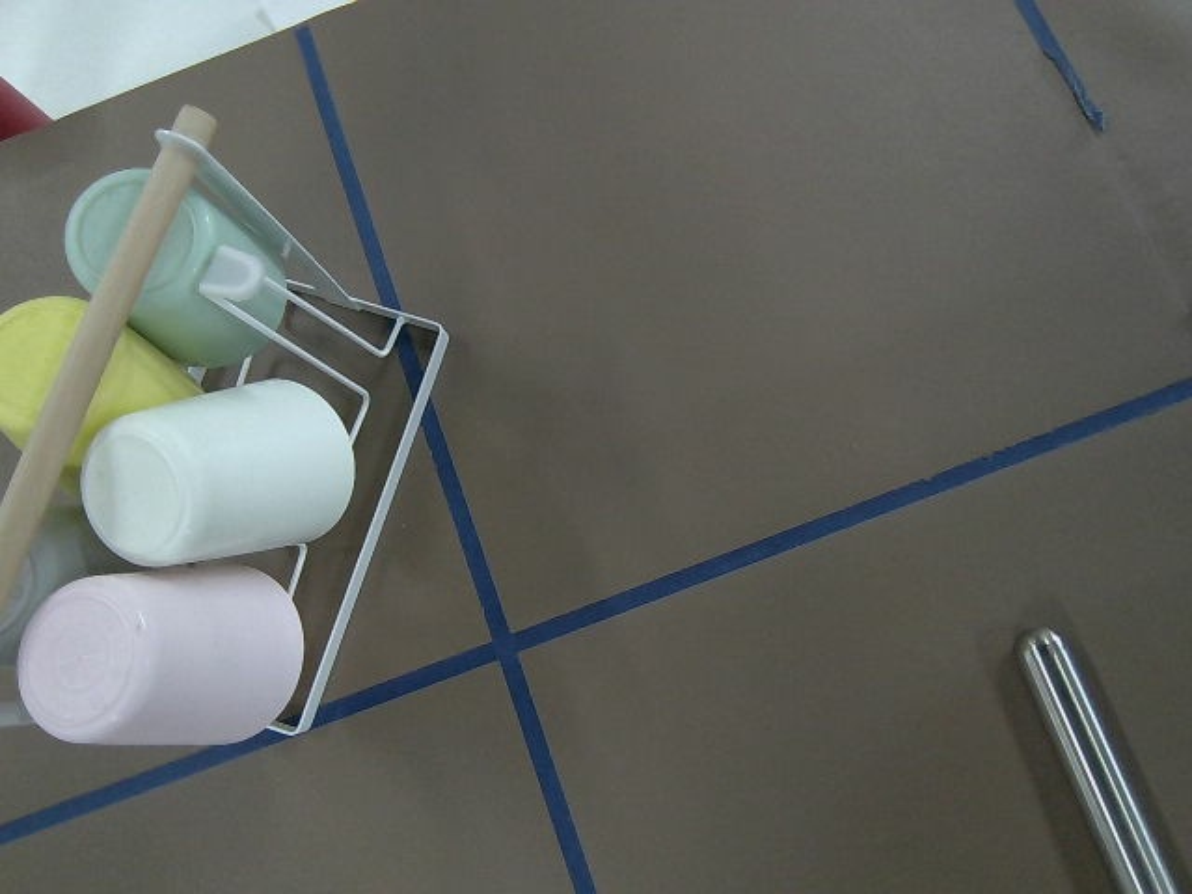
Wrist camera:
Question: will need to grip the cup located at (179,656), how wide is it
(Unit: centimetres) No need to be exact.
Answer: 6 cm

